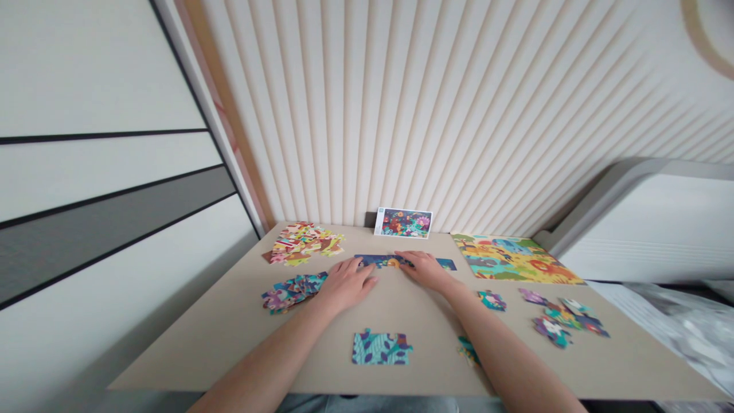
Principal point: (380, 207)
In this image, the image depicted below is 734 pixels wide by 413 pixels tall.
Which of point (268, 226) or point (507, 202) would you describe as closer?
point (507, 202)

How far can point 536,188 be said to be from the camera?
0.518 m

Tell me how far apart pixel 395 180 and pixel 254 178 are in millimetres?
867

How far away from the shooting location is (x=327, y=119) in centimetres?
98.3

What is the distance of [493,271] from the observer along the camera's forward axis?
478 mm

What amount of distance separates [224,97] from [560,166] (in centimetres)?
81.9

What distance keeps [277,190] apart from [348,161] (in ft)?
1.897

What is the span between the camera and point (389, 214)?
1.833 feet

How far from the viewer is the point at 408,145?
106.9 cm

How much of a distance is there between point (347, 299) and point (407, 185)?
3.333 ft

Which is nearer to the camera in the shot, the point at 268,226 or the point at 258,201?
the point at 258,201

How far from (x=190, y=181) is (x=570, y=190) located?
37.17 inches

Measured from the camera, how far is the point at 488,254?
0.540 meters

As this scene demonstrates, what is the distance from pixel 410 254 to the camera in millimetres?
427

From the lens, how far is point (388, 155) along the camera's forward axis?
43.69 inches

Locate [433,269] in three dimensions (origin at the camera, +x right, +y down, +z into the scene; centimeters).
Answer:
(11.4, 17.8, 38.4)

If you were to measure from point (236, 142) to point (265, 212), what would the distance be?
0.278 m

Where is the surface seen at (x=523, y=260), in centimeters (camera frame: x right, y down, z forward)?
(42.9, 21.1, 53.6)

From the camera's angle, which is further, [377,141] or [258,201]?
[377,141]

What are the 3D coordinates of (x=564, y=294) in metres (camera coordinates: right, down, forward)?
(0.445, 0.282, 0.430)

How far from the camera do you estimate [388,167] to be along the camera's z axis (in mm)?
1167

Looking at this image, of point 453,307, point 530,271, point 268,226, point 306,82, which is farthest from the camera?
point 306,82

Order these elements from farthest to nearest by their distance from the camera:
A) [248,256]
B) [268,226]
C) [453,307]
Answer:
[268,226] → [248,256] → [453,307]
